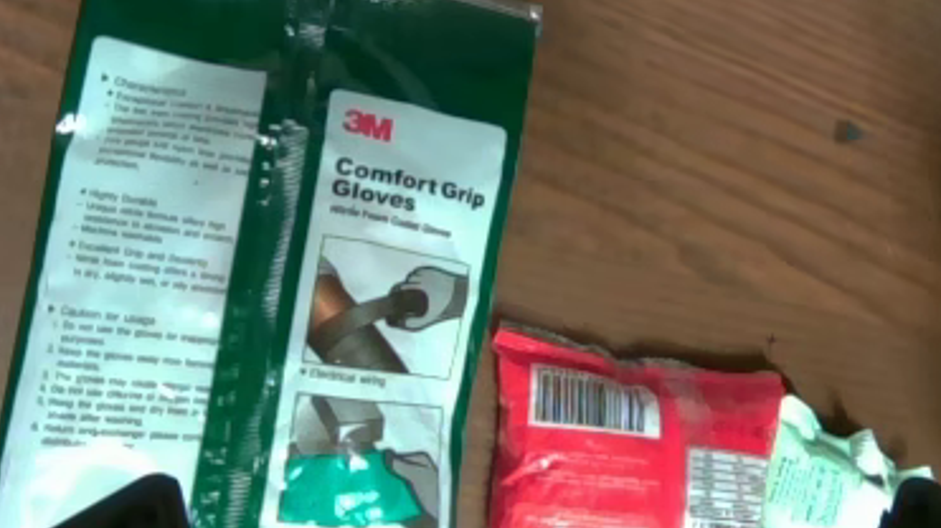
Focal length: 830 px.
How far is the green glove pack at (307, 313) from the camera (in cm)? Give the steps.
True size ≈ 13.2 cm
Opposite edges: (33, 261), (479, 346)
Apparent size = √((479 − 33)² + (346 − 261)²) = 454 px
Distance from the camera = focal length × true size / apparent size = 830 × 13.2 / 454 = 24.1 cm
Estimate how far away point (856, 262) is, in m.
0.348
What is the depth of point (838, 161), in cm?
34.9
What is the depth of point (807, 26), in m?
0.350
